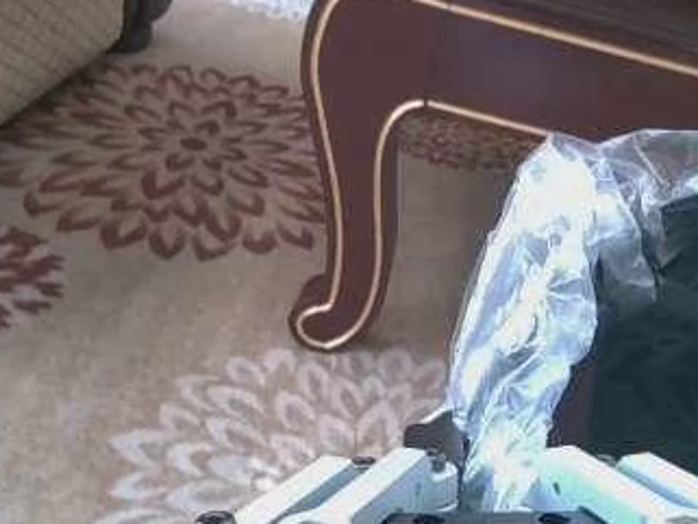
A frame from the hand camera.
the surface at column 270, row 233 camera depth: 1.113 meters.
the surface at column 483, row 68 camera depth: 0.738 meters.
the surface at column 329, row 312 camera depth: 0.914 meters.
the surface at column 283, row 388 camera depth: 0.882 meters.
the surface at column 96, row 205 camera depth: 1.095 meters.
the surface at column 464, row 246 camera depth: 1.164 meters.
